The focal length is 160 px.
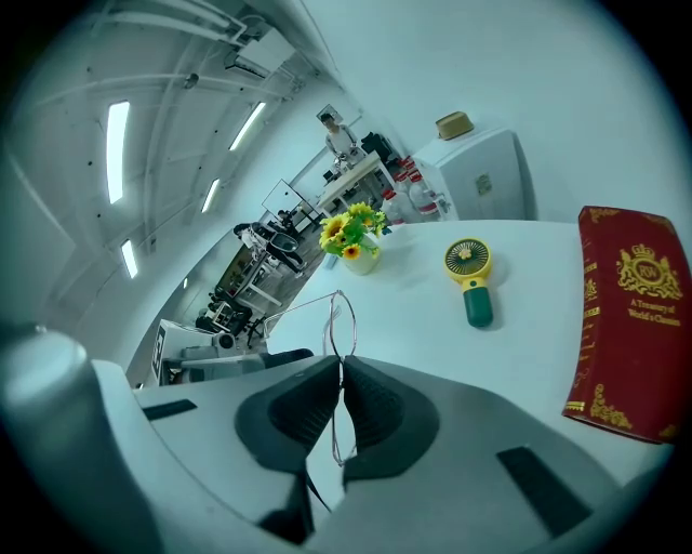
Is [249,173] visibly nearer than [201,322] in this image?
No

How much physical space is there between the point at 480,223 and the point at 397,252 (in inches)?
8.18

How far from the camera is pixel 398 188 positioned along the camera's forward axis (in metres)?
1.49

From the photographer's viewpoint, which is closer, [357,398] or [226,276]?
[357,398]

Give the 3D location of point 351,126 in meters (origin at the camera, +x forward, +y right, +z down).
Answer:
(3.346, 0.236, -3.854)

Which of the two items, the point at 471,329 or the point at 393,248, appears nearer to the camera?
the point at 471,329

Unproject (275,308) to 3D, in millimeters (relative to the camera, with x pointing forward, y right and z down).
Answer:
(3240, -1405, 683)

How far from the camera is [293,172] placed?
4294 millimetres

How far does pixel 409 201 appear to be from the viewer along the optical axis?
1.45m

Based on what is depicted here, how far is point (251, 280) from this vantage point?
2815 mm

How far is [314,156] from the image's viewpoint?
155.96 inches

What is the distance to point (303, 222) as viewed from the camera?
5.18m

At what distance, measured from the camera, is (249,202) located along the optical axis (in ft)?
16.13

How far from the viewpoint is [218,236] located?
4.89 metres

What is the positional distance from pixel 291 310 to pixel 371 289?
1.283 ft

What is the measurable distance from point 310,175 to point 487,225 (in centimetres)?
513.8

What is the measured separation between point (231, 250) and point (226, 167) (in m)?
2.86

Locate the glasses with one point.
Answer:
(341, 321)
